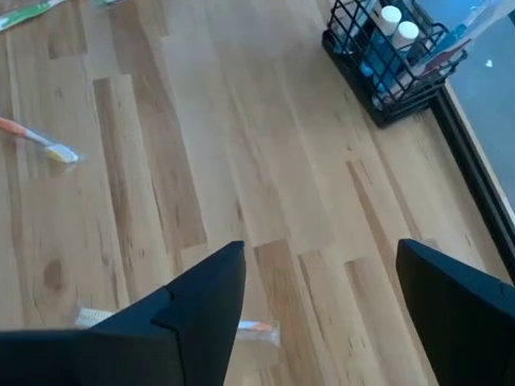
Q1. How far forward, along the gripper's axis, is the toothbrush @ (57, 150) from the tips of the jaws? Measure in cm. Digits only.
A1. 27.2

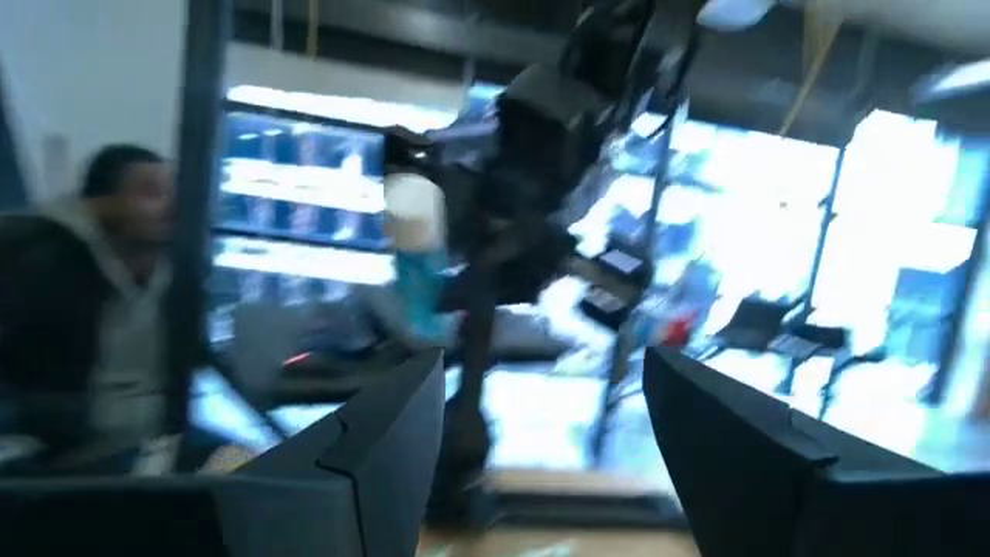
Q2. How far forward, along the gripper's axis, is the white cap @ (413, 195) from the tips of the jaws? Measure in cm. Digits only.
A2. 9.0

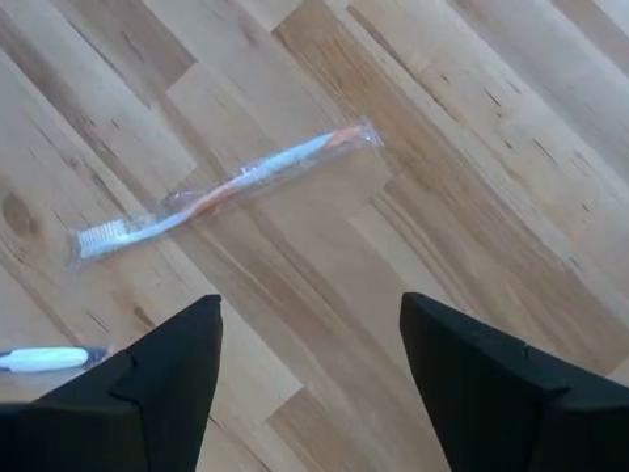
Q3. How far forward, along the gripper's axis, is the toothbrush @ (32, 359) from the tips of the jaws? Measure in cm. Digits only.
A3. 12.7

